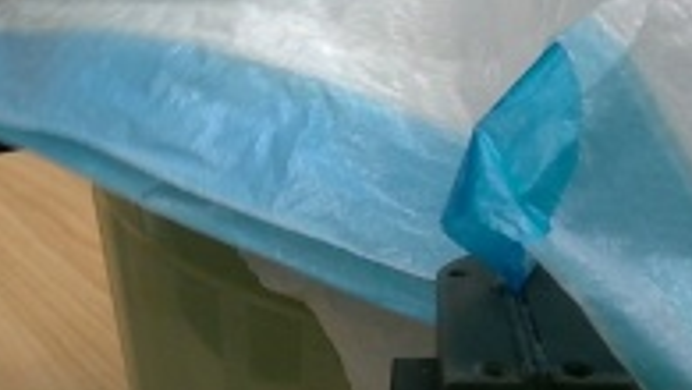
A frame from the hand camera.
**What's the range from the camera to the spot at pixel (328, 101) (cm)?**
13.8cm

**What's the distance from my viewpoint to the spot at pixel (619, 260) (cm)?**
9.9cm

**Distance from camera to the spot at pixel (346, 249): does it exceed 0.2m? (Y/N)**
N

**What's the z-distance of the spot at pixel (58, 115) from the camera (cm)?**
15.5cm

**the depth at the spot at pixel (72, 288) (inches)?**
17.1in

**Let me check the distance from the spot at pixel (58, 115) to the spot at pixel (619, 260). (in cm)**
10.9cm

